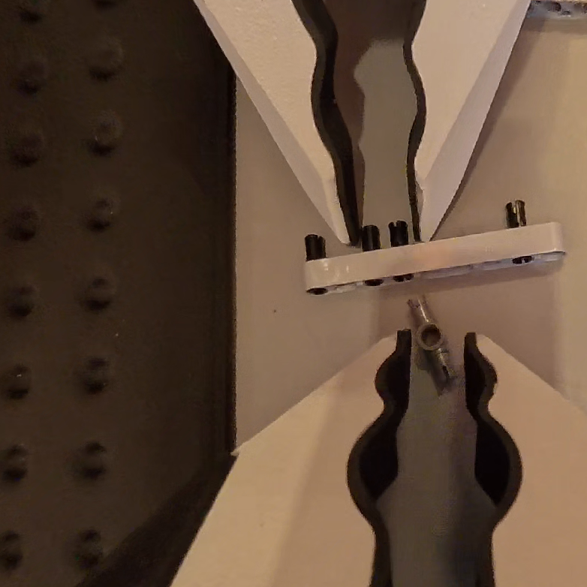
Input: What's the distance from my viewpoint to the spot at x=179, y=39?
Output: The depth is 197 millimeters.
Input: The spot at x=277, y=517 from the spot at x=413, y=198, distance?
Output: Looks like 95 millimeters.
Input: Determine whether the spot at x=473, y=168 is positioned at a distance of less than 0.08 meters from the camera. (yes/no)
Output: no
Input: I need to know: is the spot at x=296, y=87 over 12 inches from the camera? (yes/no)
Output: no
